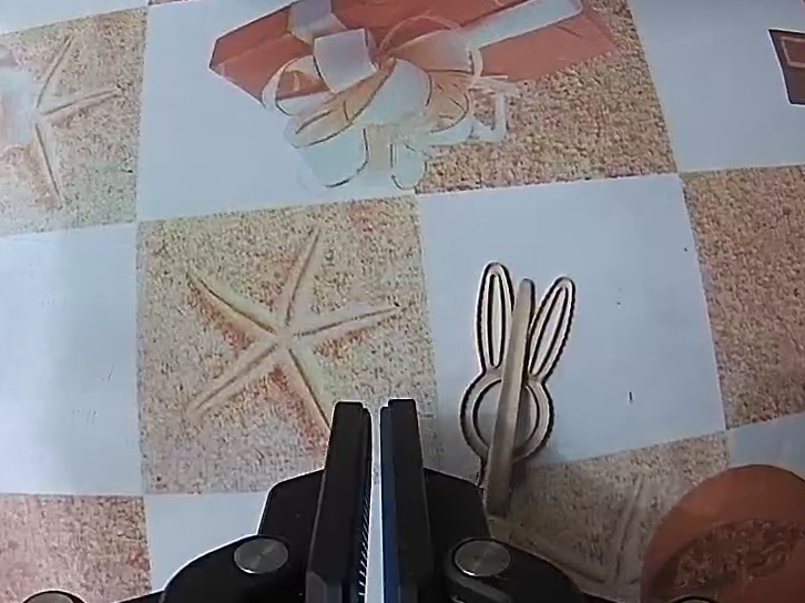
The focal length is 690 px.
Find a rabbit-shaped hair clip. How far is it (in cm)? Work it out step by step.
Pixel: (518, 336)
Opposite edges: (471, 384), (550, 397)
Size in pixels = √((550 - 471)² + (397 - 384)²) = 80 px
True size ≈ 1.8 cm
Distance = focal length × true size / size in pixels = 690 × 1.8 / 80 = 15.5 cm
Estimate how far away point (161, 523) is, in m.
0.135
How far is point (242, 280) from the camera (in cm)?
15.1
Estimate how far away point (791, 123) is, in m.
0.163
